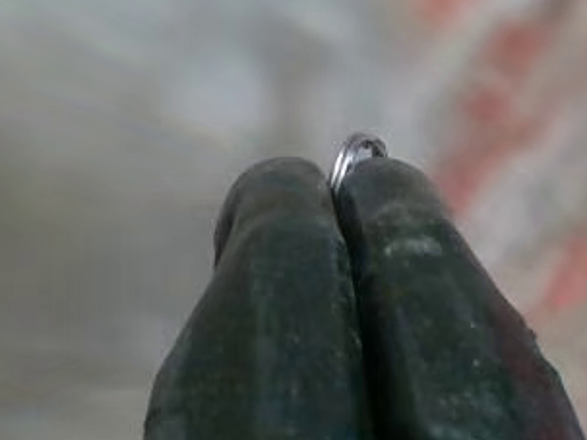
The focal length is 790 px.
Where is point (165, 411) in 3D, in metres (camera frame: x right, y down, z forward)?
(-0.010, 0.015, 0.060)

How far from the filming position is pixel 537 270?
26.1 centimetres

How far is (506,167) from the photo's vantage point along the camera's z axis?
0.218 metres

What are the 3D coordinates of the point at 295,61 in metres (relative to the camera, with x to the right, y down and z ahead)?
(0.000, -0.031, 0.151)

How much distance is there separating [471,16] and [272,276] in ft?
0.430

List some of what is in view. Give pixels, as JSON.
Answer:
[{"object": "small metal key ring", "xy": [357, 146]}]

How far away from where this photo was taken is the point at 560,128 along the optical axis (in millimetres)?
224

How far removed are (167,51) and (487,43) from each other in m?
0.087

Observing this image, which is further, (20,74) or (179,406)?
(20,74)

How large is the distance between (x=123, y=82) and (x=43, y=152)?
0.68 inches

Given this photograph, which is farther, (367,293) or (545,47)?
(545,47)

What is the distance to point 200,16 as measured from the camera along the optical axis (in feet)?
0.435

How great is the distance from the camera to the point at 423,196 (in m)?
0.085

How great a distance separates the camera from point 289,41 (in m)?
0.148

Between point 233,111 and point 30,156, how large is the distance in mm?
40

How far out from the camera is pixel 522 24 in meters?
0.190

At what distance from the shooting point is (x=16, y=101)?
0.119 metres

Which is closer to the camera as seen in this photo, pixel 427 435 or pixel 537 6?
pixel 427 435
